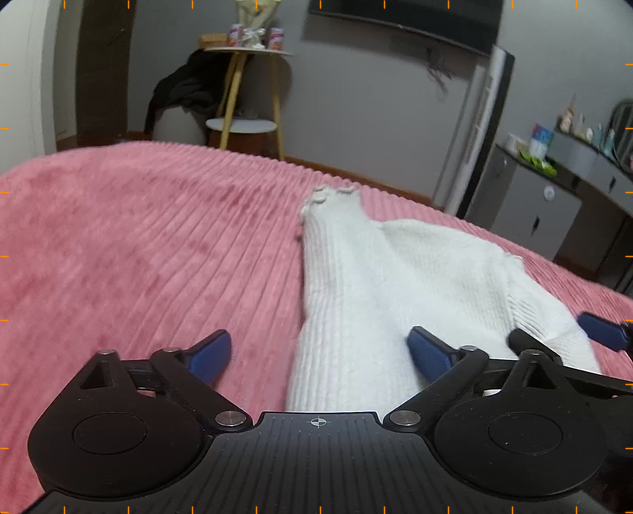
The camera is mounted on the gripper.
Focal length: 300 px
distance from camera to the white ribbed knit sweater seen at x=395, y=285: 160 millimetres
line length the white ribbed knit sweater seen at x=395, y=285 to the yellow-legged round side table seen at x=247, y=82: 1734 millimetres
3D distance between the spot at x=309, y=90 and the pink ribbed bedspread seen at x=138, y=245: 1572 millimetres
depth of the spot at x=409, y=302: 153 millimetres
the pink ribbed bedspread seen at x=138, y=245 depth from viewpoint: 201 millimetres
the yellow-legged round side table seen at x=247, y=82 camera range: 1461 millimetres
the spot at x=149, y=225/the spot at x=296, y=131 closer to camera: The spot at x=149, y=225
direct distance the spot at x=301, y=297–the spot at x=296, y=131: 1621 millimetres
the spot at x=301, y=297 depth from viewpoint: 191 millimetres
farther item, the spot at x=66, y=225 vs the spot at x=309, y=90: The spot at x=309, y=90
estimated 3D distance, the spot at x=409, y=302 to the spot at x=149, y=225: 211 millimetres
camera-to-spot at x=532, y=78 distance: 959 millimetres
